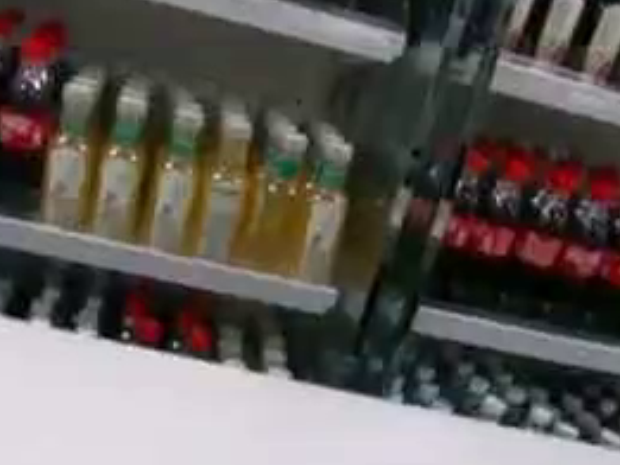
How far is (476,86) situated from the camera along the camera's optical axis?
3.300ft

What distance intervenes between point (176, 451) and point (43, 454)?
0.082 m

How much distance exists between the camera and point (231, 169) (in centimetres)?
108.3

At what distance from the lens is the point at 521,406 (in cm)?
129.1

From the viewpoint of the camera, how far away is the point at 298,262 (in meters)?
1.125

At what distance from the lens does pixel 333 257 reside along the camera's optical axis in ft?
3.695

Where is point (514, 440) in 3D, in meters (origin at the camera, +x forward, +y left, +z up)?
(0.628, -0.161, -0.166)

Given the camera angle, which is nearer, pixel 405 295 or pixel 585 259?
pixel 405 295

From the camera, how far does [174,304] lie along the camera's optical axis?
47.44 inches

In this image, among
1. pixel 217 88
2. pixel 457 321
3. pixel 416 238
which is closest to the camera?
pixel 416 238

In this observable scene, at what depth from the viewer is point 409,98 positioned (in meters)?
1.047

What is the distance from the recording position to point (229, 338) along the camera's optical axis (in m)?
1.216

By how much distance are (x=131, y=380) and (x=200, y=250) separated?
563 millimetres

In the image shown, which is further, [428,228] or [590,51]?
[590,51]

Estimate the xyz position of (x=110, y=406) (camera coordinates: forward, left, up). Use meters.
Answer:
(0.488, 0.129, -0.112)

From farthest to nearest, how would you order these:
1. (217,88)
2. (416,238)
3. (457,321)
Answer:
1. (217,88)
2. (457,321)
3. (416,238)

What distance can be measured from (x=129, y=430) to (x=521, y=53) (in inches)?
34.94

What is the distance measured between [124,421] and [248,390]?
0.389 feet

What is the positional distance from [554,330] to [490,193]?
9.33 inches

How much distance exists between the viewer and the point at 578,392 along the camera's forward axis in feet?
4.742

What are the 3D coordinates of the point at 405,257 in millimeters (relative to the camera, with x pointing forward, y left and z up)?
(1037, -121, -34)

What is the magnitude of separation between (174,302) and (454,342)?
0.504m

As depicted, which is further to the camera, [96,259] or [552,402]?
[552,402]
